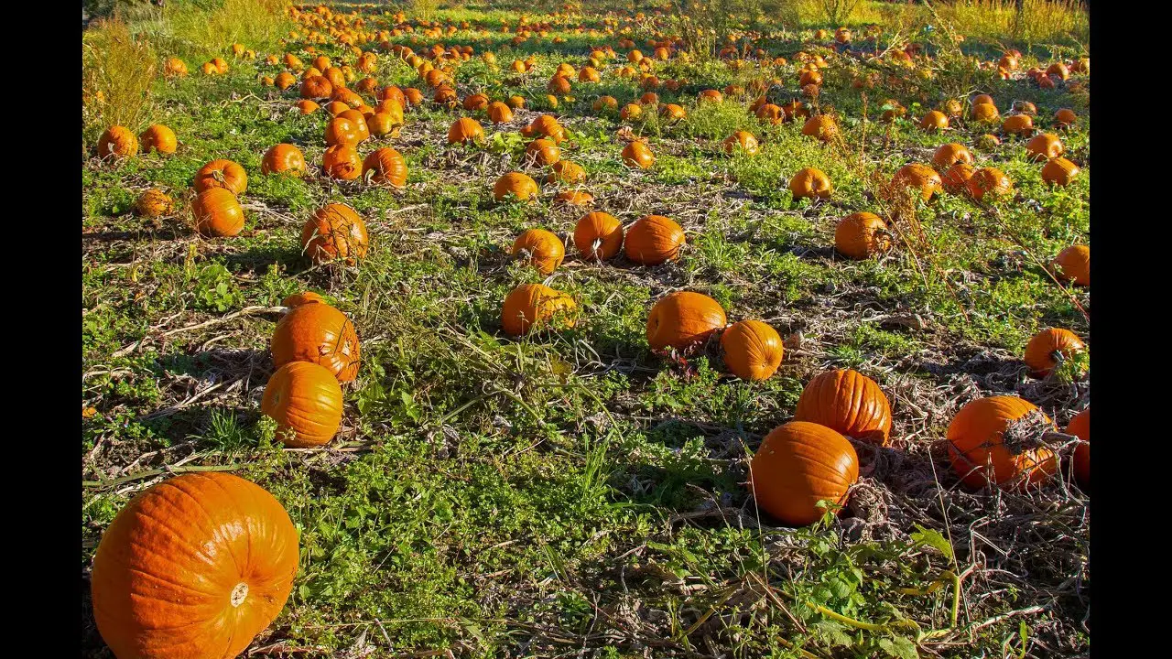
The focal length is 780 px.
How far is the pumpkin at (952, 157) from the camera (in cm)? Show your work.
Opposite edges: (932, 162), (972, 154)
Real size ≈ 40.5 cm
Apparent size = √((972 − 932)² + (162 − 154)²) = 41 px
Depth = focal length × real size ÷ apparent size = 780 × 40.5 ÷ 41 = 770.5 cm
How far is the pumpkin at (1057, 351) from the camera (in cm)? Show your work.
Opposite edges: (1026, 366), (1072, 332)
Real size ≈ 31.1 cm
Apparent size = √((1072 − 1026)² + (366 − 332)²) = 57 px
Depth = focal length × real size ÷ apparent size = 780 × 31.1 ÷ 57 = 425.6 cm
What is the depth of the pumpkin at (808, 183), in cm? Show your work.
Opposite edges: (789, 184), (832, 184)
Real size ≈ 38.1 cm
Apparent size = 832 − 789 = 43 px
Depth = focal length × real size ÷ apparent size = 780 × 38.1 ÷ 43 = 691.1 cm
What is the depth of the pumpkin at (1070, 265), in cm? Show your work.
Opposite edges: (1076, 244), (1076, 285)
Real size ≈ 27.7 cm
Apparent size = 285 − 244 = 41 px
Depth = focal length × real size ÷ apparent size = 780 × 27.7 ÷ 41 = 527.0 cm
